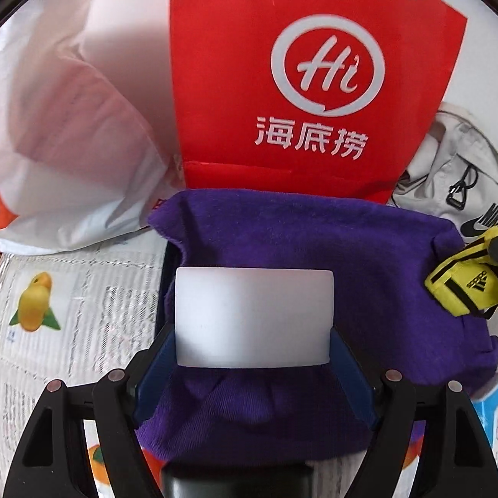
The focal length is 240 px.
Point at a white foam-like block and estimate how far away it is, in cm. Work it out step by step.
Pixel: (235, 317)
Edges: (252, 367), (255, 268)
Size in the image = √((255 − 252)² + (367 − 268)²) = 99 px
Actual size ≈ 4.7 cm
Distance from the camera = focal length × actual size ÷ size in the image = 240 × 4.7 ÷ 99 = 11.4 cm
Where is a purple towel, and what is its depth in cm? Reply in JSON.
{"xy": [226, 417], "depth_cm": 13.3}
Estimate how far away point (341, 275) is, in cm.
20.7
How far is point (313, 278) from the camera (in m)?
0.115
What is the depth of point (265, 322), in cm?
10.5
